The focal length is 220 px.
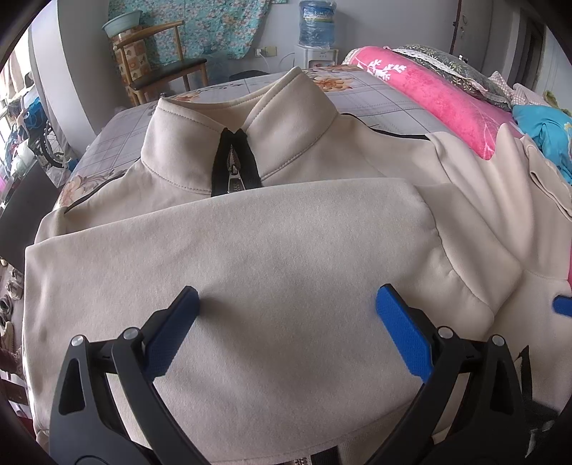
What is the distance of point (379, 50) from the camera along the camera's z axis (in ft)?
1.348

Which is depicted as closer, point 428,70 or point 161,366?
point 161,366

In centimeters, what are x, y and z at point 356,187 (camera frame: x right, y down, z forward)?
(4.4, -2.6, 13.3)

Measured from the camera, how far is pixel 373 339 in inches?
3.64

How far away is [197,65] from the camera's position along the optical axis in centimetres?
81.8

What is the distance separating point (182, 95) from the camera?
330 millimetres

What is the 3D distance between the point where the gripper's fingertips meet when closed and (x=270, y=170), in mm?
85

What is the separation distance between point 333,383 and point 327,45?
5.580ft

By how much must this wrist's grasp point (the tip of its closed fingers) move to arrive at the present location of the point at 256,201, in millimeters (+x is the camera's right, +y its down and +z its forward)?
(-19, -51, 0)

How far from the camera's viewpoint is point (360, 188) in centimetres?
13.2

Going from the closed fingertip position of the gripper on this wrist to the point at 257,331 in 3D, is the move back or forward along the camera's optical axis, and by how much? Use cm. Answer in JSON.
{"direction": "back", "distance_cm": 3.3}

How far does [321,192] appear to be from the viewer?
13.1cm

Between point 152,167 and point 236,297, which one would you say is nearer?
point 236,297

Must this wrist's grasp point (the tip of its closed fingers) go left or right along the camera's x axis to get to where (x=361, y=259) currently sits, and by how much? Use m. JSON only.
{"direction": "right", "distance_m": 0.039}

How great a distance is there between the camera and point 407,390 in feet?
0.247

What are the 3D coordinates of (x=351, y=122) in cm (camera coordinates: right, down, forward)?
(5.9, -9.9, 18.2)

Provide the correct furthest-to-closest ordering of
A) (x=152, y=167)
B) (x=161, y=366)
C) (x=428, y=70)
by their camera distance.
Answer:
(x=428, y=70) → (x=152, y=167) → (x=161, y=366)

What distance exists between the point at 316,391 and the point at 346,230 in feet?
0.274

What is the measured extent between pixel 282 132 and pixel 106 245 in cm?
15.7

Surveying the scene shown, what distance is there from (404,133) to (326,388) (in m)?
0.256

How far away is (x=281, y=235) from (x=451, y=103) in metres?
0.379

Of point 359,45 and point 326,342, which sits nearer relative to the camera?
point 326,342

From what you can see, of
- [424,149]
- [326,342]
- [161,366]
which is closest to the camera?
[161,366]

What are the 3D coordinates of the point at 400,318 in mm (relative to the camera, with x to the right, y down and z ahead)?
(48, 39, 80)

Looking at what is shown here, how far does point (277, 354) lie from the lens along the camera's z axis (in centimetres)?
9.0

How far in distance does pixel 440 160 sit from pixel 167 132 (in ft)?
0.803

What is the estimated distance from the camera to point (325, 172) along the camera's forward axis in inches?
6.39
